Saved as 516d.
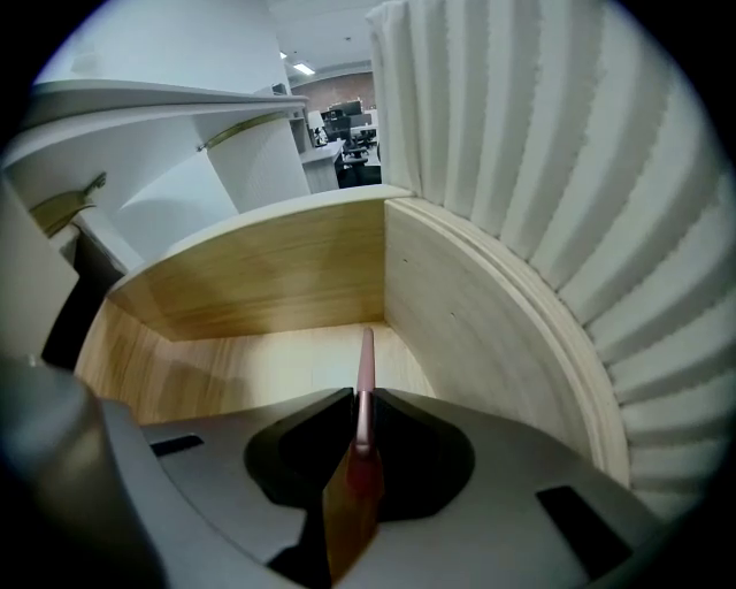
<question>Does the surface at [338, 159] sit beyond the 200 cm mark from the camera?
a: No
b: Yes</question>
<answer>a</answer>
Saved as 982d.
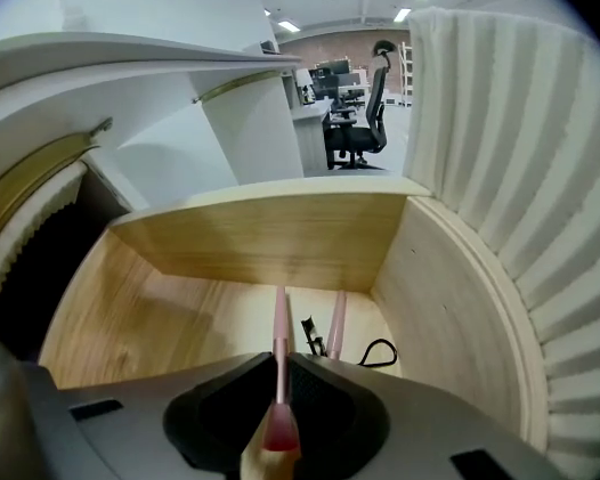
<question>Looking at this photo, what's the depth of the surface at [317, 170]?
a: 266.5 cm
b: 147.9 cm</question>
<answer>b</answer>
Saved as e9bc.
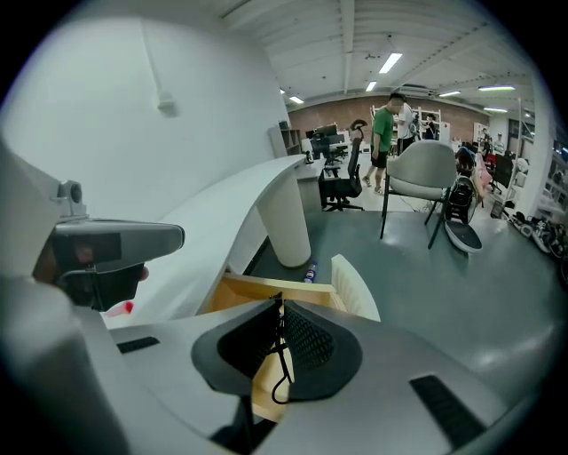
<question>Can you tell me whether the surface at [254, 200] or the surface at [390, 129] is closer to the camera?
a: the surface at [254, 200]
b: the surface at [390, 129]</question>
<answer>a</answer>
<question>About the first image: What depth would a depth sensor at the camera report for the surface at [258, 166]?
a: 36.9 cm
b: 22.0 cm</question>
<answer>a</answer>
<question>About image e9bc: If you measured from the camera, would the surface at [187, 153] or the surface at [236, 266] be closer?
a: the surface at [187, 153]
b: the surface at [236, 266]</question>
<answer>a</answer>
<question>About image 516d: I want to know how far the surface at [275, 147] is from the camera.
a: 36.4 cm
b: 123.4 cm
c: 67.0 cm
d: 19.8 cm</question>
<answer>a</answer>
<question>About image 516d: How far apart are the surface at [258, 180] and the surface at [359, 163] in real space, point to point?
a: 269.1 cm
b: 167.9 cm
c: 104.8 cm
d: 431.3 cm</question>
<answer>c</answer>
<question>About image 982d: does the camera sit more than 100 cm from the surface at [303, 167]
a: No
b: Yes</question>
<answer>b</answer>
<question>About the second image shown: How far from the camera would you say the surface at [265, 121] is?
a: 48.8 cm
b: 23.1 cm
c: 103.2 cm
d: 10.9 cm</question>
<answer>a</answer>
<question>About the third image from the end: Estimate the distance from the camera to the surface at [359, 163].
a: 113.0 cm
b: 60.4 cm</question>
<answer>a</answer>
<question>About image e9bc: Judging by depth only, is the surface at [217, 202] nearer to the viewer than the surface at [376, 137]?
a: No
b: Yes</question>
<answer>b</answer>
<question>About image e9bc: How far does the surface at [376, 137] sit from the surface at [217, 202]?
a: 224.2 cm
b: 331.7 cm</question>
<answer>a</answer>
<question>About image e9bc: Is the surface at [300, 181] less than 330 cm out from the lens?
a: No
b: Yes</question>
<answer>b</answer>
